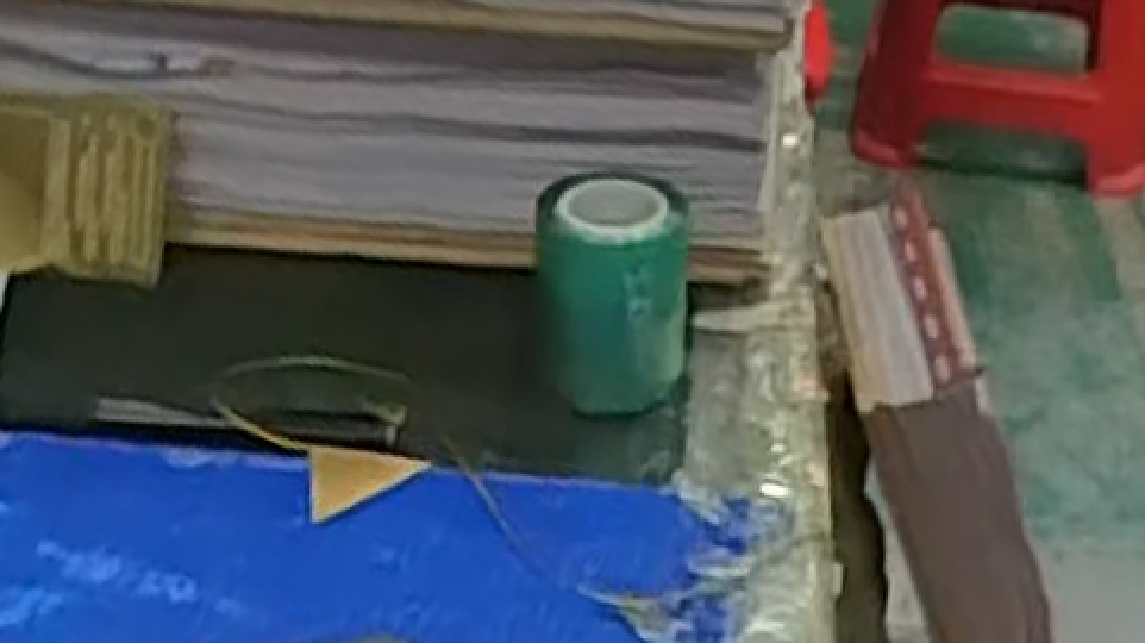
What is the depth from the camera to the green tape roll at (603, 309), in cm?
56.4
